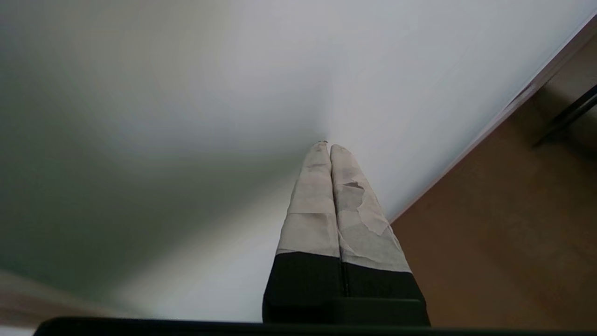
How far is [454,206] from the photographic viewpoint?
3.540 feet

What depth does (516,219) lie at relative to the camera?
1.054m

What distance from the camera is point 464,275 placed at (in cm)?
94.6

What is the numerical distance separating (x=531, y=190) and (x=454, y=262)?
0.459 m

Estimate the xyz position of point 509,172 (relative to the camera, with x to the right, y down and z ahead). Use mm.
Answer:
(823, 11, 1169)

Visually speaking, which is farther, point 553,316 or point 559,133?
point 559,133

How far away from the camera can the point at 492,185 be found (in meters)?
1.132

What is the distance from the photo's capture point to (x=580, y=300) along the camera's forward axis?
0.901 meters

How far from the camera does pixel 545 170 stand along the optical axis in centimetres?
117.9

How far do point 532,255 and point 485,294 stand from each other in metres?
0.232

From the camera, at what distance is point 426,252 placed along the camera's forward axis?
0.983 metres

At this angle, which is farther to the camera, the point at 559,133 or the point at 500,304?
the point at 559,133

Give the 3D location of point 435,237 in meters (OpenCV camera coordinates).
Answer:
(0.458, 0.230, 1.013)

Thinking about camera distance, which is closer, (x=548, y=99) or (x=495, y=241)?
(x=495, y=241)

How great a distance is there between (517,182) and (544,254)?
0.282 m

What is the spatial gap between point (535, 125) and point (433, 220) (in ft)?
2.417

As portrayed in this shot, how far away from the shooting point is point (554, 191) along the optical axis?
3.678ft
